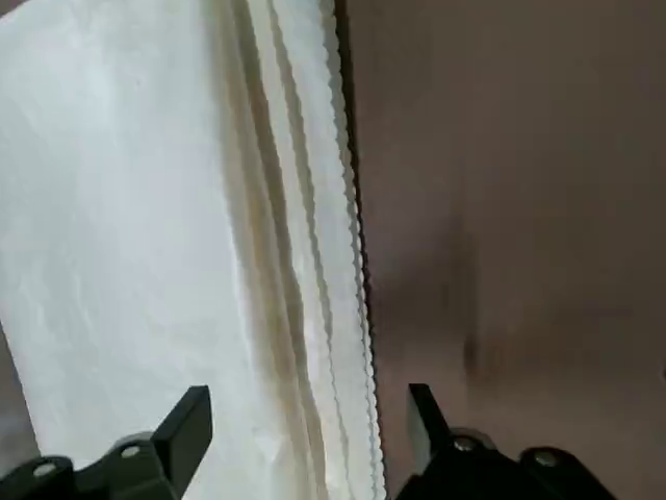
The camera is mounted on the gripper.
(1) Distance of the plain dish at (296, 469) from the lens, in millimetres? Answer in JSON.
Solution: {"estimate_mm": null}
(2) left or right of the jaws: the cloth at (156, 208)
Answer in JSON.
Solution: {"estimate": "left"}
